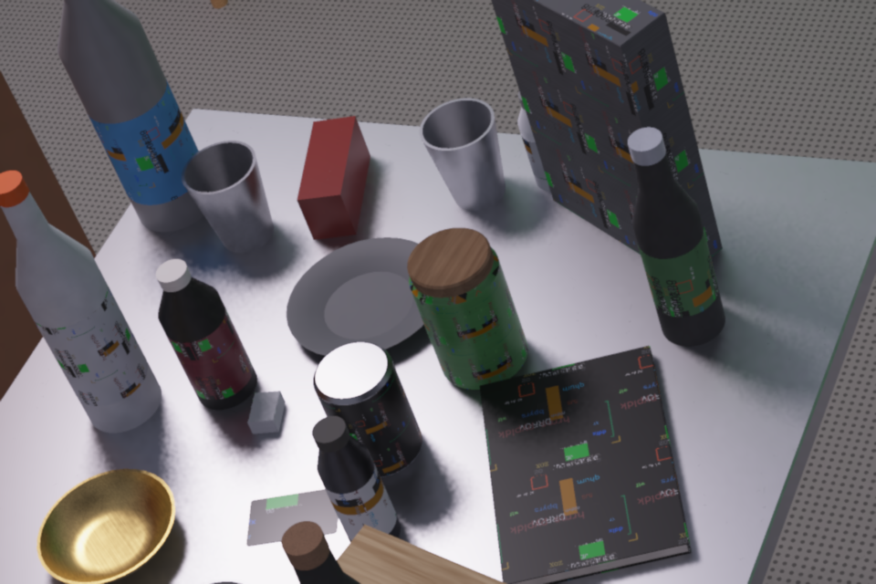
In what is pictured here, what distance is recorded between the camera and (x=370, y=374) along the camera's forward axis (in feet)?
6.425

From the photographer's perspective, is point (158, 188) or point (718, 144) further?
point (718, 144)

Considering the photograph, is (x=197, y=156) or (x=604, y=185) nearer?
(x=604, y=185)

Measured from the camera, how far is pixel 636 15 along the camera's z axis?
75.62 inches

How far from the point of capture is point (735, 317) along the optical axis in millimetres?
2044

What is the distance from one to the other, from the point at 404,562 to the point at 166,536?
0.298 meters

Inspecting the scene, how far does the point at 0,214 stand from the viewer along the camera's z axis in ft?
8.595

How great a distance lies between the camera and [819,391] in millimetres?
1956

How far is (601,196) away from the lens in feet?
6.958

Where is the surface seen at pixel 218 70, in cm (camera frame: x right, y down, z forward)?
(-36.2, -36.5, 365.8)

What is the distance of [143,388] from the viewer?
213.6cm

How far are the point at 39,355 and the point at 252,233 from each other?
25.0 cm

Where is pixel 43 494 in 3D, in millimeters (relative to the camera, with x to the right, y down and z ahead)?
(-377, 193, 2119)

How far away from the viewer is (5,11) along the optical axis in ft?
12.963

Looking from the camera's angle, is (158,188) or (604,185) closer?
(604,185)

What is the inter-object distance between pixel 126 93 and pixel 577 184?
0.461 meters

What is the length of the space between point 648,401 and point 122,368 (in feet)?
1.652
